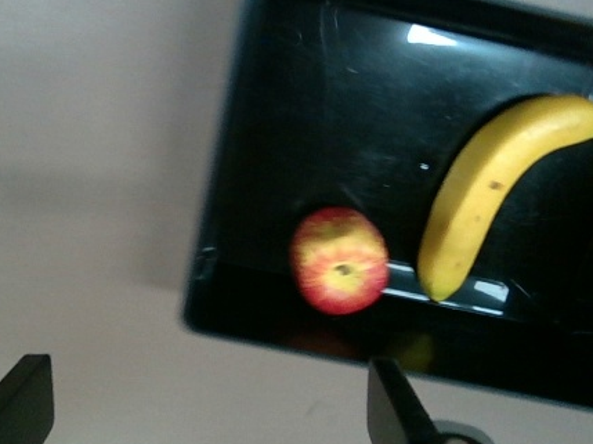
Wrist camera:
How much is the width of the apple at (x=339, y=256) (centimeters)? Answer in a sentence.
I'd estimate 6.7 cm.
What's the camera depth reading for the banana at (x=541, y=125) (centimeters)? Answer in a sentence.
I'd say 36.9 cm.
